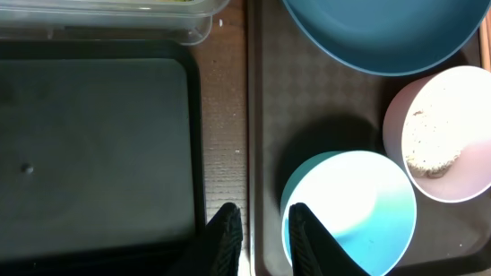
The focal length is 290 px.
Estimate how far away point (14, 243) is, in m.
0.23
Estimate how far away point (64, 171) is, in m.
0.23
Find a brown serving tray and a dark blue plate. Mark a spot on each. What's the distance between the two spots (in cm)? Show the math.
Brown serving tray: at (264, 87), depth ≈ 25.6 cm
Dark blue plate: at (385, 7), depth ≈ 27.1 cm
Offset across the image ≈ 13.7 cm
Depth offset = 27.1 - 25.6 = 1.5 cm
Straight-line distance = √(offset across the image² + depth offset²) = √(13.7² + 1.5²) = 13.8 cm
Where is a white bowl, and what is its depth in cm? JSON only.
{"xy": [452, 128], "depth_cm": 29.1}
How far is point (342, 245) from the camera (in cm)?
27.7
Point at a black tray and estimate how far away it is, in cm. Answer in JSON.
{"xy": [81, 141], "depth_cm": 22.9}
